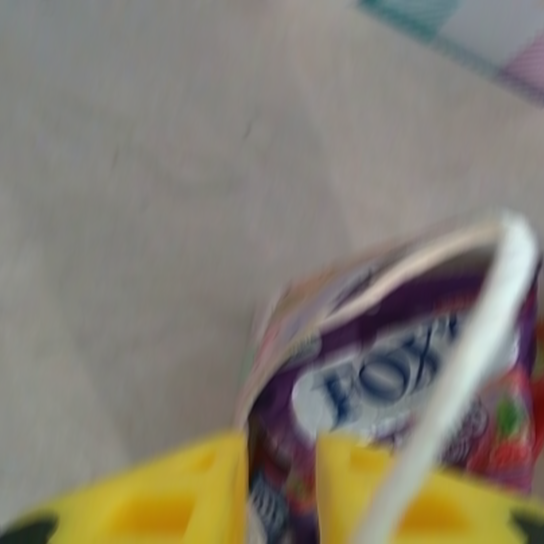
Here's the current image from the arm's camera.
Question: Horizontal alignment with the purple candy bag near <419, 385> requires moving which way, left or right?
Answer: right

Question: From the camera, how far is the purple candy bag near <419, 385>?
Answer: 208 mm

